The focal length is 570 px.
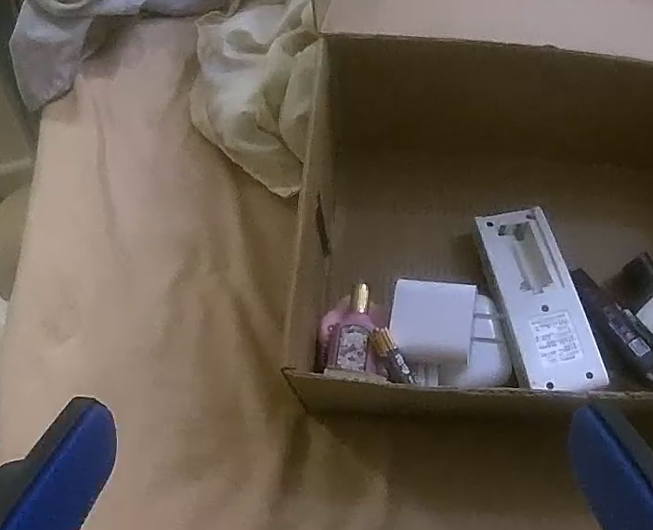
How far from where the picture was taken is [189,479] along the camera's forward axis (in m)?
0.277

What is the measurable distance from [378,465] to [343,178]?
0.186 metres

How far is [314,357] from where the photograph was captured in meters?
0.298

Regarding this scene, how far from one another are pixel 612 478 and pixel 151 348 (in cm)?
28.3

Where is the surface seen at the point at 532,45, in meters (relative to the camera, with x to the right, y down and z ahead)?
(0.111, -0.118, 0.279)

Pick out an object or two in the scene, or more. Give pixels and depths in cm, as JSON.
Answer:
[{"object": "grey remote", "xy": [540, 299], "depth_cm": 30.2}, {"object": "pink perfume bottle", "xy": [351, 341], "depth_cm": 28.5}, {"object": "white charger", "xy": [437, 322], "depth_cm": 28.4}]

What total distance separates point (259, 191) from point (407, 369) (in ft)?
0.580

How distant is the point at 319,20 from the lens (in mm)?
289

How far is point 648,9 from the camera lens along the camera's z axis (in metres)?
0.337

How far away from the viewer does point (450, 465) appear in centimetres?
27.9

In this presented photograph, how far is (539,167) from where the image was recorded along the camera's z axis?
367mm

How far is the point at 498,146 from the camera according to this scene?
363 mm

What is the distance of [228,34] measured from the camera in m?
0.441

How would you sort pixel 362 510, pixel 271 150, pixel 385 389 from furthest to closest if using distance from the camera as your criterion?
pixel 271 150 > pixel 362 510 > pixel 385 389

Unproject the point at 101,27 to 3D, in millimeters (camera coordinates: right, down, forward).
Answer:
(-227, -235, 506)

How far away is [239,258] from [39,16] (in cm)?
31.0

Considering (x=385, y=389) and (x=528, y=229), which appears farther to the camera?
(x=528, y=229)

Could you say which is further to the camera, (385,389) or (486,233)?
(486,233)
